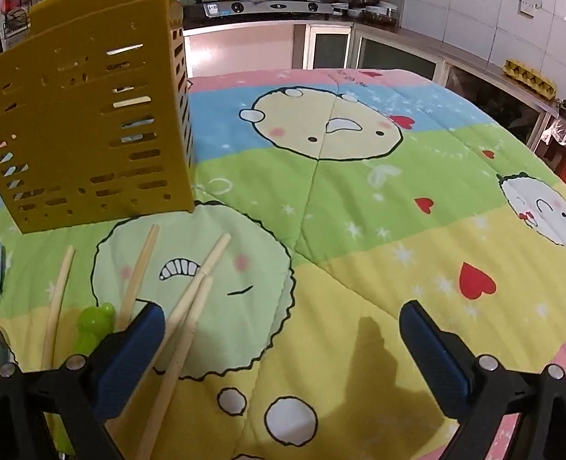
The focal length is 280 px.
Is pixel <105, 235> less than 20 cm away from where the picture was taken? yes
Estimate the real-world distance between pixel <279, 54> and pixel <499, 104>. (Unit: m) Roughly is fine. 1.20 m
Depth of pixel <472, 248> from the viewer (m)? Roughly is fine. 0.15 m
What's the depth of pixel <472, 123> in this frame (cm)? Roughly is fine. 27 cm
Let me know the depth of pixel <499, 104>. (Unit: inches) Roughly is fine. 43 in
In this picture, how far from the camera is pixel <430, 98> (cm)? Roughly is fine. 31 cm
